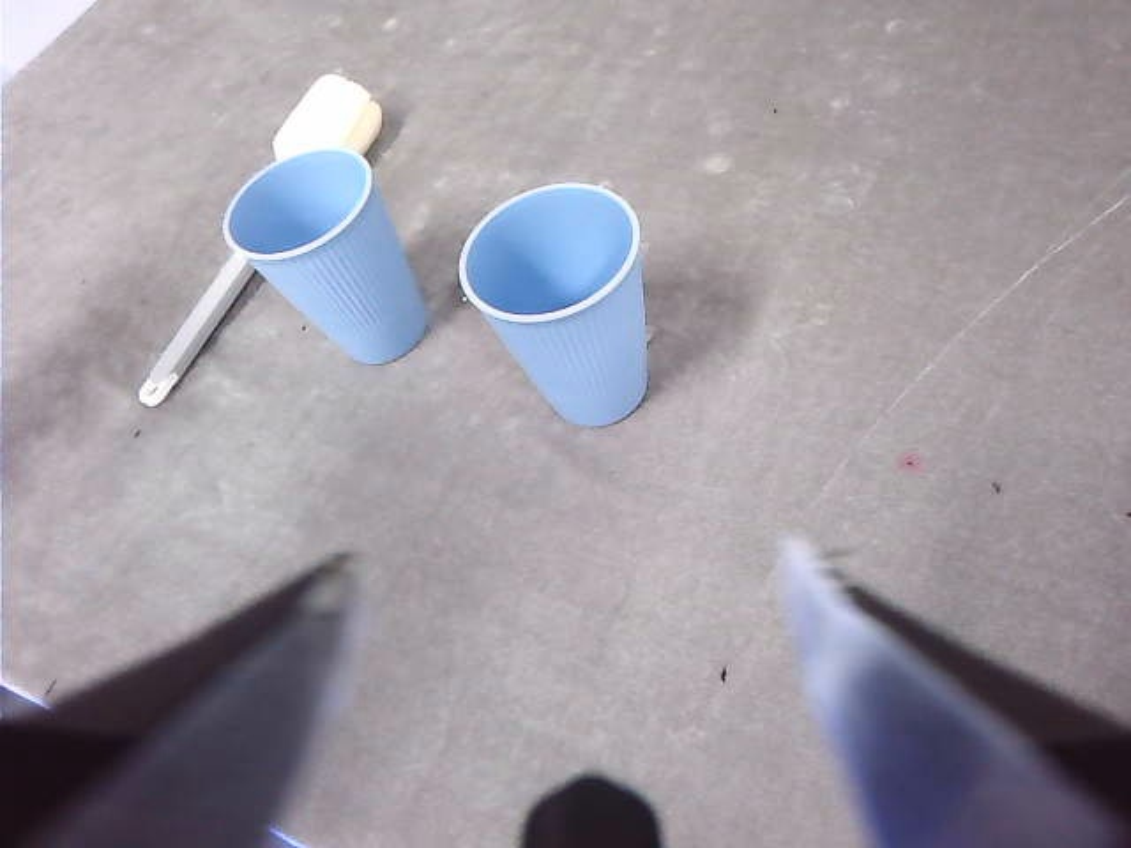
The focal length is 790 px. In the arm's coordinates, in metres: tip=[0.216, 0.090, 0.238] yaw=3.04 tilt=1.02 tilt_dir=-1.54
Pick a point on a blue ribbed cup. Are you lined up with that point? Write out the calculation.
Blue ribbed cup: pixel (308, 221)
Spot straight below the gripper: (689, 829)
Error right in the picture: about -0.189 m
Error up in the picture: about 0.303 m
Picture right, in the arm's axes = (cos(yaw), sin(yaw)) = (cos(3.04), sin(3.04)) = (-0.995, 0.101)
Picture up, in the arm's axes = (-sin(yaw), cos(yaw)) = (-0.101, -0.995)
Move = error right * picture right + error up * picture up = -0.189 * (-0.995, 0.101) + 0.303 * (-0.101, -0.995) = (0.157, -0.321) m
Target = tip + move = (0.216, 0.090) + (0.157, -0.321) = (0.373, -0.231) m
Distance to move = sqrt(0.157^2 + (-0.321)^2) = 0.357 m
Lined up (within 0.02 m)? 0.357 >= 0.02, so no
